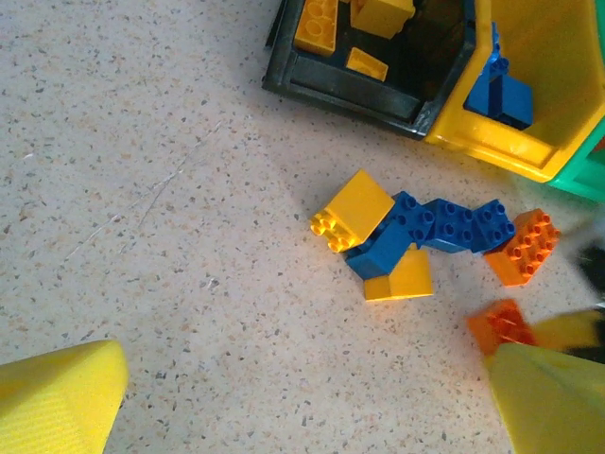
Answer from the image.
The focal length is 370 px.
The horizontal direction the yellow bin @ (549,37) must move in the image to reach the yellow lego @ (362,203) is left.
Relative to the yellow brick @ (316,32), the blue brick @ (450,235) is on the right in the image.
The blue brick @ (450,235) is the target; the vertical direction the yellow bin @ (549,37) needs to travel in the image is down.
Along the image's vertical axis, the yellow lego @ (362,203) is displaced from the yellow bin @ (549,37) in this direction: down.
